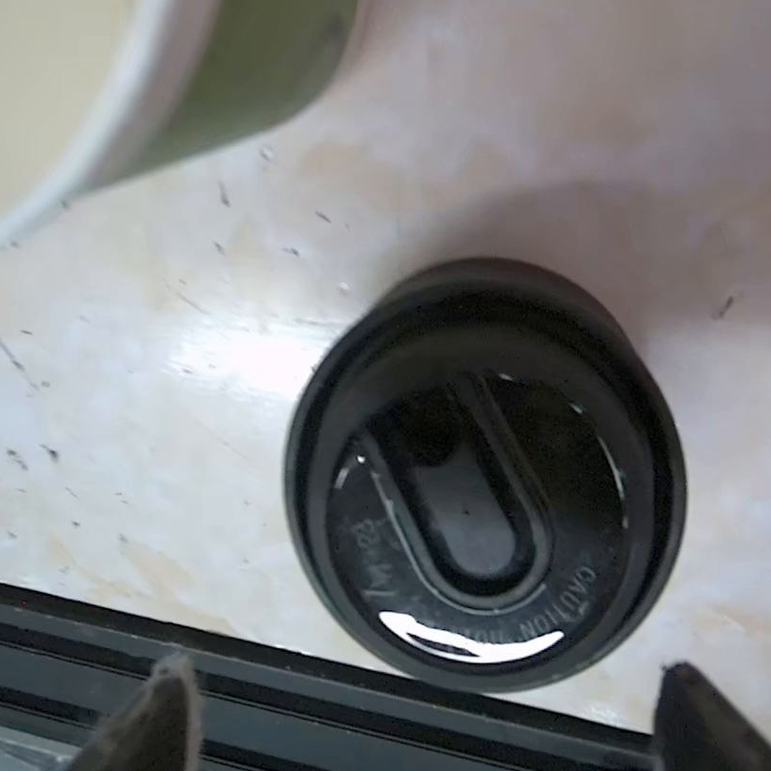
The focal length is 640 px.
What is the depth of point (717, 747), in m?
0.08
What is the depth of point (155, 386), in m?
0.20
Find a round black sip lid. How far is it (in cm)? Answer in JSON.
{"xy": [486, 475], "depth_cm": 12.1}
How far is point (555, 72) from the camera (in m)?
0.15
